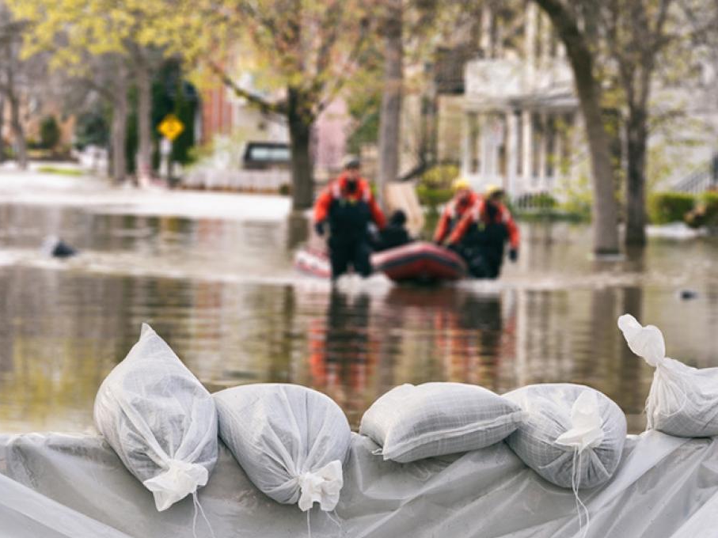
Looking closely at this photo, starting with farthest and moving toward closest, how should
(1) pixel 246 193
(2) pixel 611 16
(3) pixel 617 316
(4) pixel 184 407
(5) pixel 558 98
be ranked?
1. (1) pixel 246 193
2. (5) pixel 558 98
3. (2) pixel 611 16
4. (3) pixel 617 316
5. (4) pixel 184 407

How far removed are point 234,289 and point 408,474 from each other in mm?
15485

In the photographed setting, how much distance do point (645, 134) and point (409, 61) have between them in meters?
13.0

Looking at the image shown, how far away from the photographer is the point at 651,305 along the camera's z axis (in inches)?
772

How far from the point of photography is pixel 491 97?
48.1 meters

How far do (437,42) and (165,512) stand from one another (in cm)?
3949

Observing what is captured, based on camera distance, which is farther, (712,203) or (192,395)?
(712,203)

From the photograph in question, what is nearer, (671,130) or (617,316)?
(617,316)

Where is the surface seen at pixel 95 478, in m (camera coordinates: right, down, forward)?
(-0.75, 0.60, 5.08)

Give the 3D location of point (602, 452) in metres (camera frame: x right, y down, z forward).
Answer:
(0.72, 0.54, 5.25)

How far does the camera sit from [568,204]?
4049 centimetres

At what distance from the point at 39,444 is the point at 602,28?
1153 inches

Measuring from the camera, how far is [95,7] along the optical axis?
4217 cm

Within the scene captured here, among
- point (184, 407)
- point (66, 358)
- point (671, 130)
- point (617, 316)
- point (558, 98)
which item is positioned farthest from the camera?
point (558, 98)

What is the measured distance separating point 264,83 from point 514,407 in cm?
4212

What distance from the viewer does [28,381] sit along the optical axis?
11.6 metres

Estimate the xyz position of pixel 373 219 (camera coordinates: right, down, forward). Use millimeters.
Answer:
(169, -588, 21140)

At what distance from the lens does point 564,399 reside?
5459 mm

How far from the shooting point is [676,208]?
130 ft

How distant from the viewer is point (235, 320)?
16519mm

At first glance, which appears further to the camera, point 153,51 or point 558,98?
point 153,51

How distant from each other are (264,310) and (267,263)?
25.2 feet

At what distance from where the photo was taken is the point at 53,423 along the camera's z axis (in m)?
9.71
